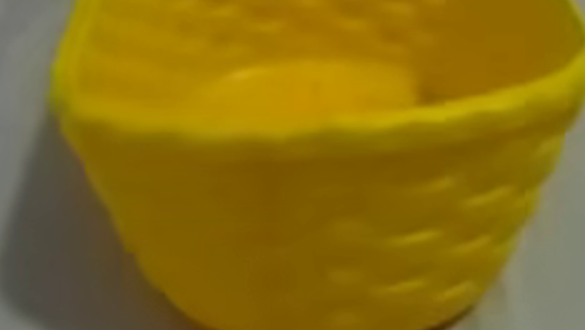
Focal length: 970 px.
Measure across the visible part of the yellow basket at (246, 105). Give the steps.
True size ≈ 17.5 cm
Edge pixels: (53, 105), (581, 105)
Size in pixels = 581 - 53 = 528 px
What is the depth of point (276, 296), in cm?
34.6
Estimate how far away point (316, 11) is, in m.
0.50
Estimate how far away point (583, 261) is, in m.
0.42
